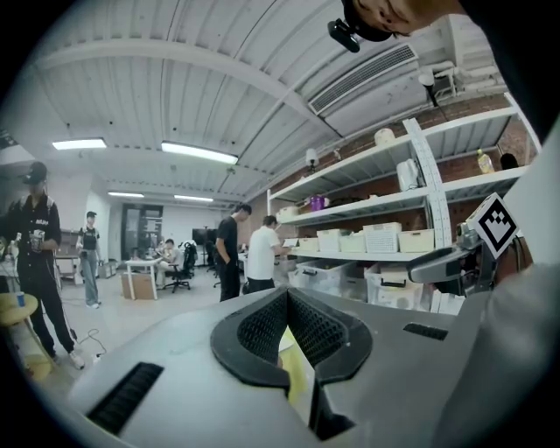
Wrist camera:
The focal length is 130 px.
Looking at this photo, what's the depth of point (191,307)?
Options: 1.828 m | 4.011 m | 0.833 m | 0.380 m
1.828 m
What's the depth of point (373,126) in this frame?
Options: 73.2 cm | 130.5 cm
130.5 cm
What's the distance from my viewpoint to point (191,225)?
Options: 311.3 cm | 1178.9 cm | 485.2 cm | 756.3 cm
485.2 cm
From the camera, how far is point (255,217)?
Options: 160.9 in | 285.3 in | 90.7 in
160.9 in
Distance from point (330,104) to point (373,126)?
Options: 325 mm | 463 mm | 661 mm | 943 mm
661 mm
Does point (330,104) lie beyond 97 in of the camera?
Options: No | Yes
No
